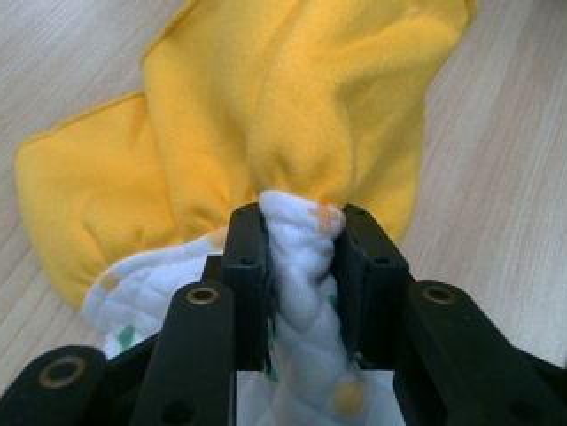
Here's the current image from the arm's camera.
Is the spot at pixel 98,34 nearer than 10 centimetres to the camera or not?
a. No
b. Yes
a.
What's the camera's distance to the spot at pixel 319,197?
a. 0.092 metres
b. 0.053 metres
a.
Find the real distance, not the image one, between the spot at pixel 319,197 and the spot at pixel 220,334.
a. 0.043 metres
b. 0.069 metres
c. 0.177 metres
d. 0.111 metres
a.
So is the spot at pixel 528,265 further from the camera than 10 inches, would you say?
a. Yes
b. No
b.
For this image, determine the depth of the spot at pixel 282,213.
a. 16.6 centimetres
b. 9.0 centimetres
b.
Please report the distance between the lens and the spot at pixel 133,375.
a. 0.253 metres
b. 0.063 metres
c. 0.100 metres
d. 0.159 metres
b.
